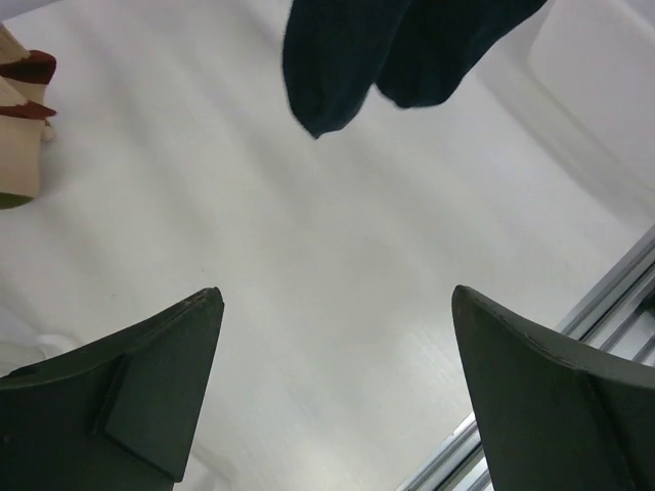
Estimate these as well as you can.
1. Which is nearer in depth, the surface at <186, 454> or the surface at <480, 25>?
the surface at <186, 454>
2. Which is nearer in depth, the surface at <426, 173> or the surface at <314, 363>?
the surface at <314, 363>
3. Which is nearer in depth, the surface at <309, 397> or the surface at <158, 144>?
the surface at <309, 397>
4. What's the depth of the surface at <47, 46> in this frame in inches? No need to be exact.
about 20 in
